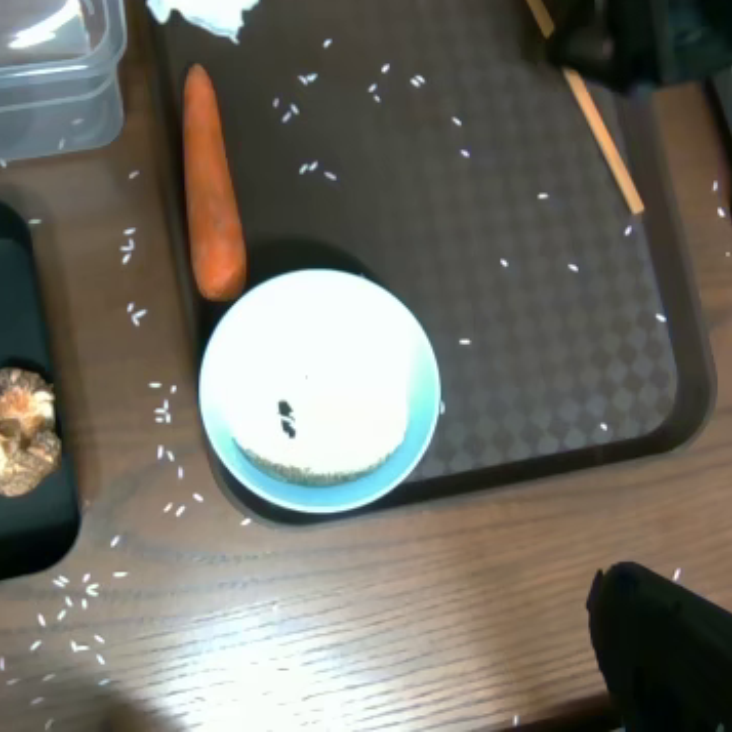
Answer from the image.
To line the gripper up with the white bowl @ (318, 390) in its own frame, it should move 2.1 centimeters right and 10.0 centimeters down.
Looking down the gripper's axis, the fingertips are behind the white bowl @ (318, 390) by 24.8 centimeters.
